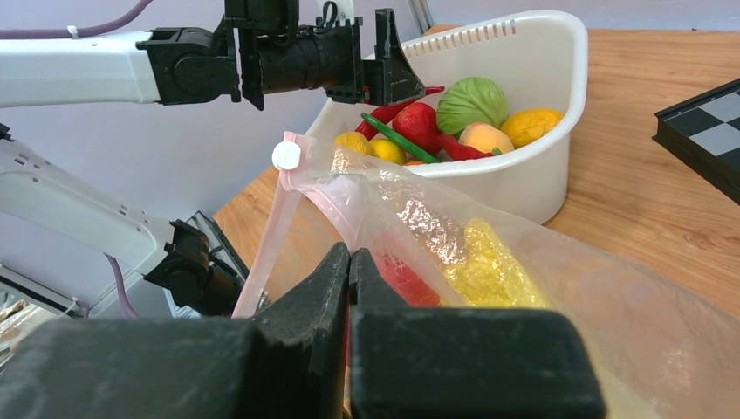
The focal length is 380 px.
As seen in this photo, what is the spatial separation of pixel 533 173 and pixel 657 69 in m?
0.350

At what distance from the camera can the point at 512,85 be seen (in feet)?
1.759

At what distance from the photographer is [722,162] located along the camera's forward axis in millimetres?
361

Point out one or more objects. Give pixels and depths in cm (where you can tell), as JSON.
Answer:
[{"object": "pink zipper", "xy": [266, 236]}, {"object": "basket wall", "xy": [532, 183], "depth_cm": 36.7}]

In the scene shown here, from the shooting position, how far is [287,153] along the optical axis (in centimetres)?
19.3

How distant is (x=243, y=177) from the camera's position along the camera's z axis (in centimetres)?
84.5

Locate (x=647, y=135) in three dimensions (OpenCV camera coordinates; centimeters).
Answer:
(35.0, -8.9, 46.1)

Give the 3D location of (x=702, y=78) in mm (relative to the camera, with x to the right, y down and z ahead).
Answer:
(438, -168, 482)

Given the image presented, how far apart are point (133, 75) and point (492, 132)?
0.391 metres

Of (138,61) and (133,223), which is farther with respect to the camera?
(133,223)

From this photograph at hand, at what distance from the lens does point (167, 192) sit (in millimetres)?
765

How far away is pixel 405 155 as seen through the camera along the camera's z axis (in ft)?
1.881

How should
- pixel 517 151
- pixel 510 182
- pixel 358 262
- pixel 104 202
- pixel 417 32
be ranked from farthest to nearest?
pixel 417 32, pixel 104 202, pixel 510 182, pixel 517 151, pixel 358 262

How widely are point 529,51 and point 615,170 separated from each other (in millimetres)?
189

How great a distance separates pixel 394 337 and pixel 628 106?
60.7 centimetres

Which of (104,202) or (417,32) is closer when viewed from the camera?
(104,202)

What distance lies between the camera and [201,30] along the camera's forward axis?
0.373 metres

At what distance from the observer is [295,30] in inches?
14.37
